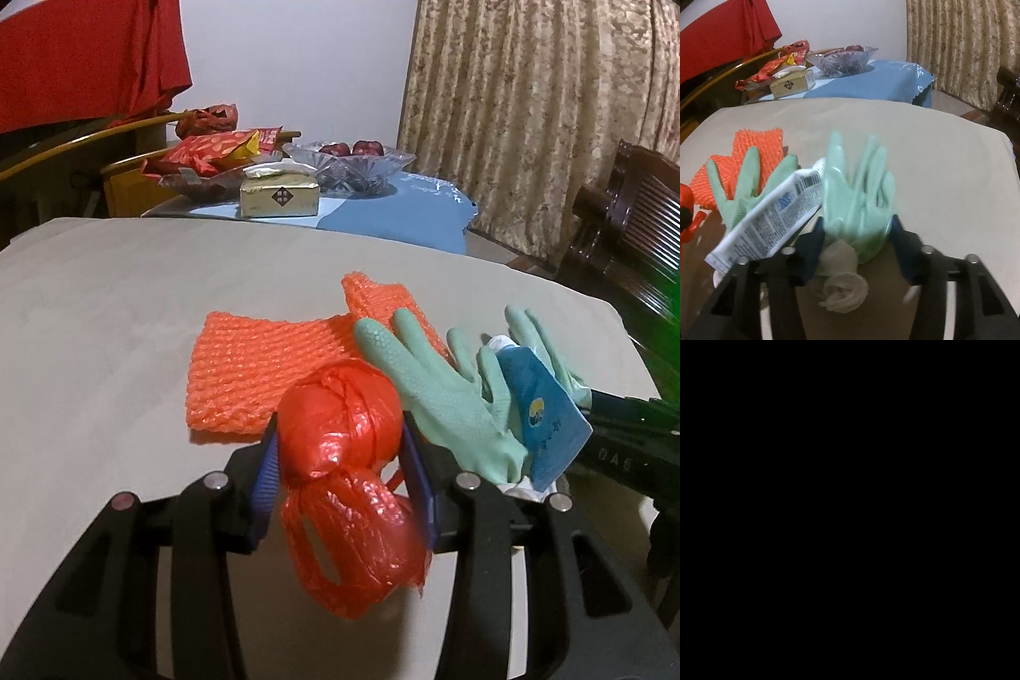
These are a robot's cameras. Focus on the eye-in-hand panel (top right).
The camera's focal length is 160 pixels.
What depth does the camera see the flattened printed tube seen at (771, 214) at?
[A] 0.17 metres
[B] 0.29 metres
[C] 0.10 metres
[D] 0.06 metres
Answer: C
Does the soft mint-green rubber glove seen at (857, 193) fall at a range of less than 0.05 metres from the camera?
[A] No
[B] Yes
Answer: A
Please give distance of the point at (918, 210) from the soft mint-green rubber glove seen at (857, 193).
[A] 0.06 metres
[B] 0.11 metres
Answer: A
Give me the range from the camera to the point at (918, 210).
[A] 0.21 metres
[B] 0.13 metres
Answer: B
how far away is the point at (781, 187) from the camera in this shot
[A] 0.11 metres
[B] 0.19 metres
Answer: A
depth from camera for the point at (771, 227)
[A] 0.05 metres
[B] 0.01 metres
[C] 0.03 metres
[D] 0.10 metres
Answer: D
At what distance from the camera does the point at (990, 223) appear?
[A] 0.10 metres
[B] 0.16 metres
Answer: A
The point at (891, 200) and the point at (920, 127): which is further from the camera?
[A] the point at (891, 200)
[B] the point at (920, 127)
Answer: B
